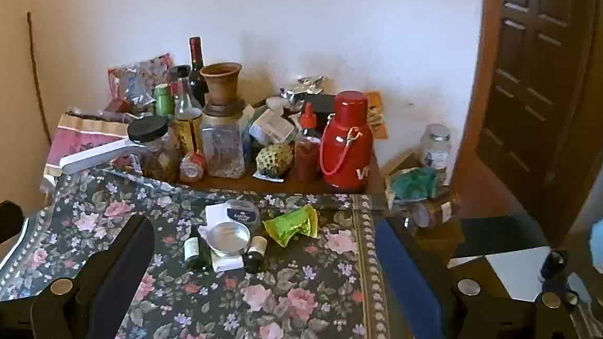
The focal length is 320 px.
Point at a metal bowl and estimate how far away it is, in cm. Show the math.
Pixel: (229, 238)
Edge pixels: (207, 238), (250, 238)
Size in the image = 250 - 207 = 43 px
True size ≈ 7.1 cm
Distance = focal length · true size / size in the image = 320 · 7.1 / 43 = 52.8 cm
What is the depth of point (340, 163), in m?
0.588
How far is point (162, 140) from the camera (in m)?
0.670
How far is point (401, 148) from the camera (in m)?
0.958
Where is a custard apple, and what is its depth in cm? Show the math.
Pixel: (275, 160)
Edge pixels: (256, 160), (292, 160)
Size in the image = 292 - 256 = 36 px
True size ≈ 7.9 cm
Distance = focal length · true size / size in the image = 320 · 7.9 / 36 = 70.2 cm
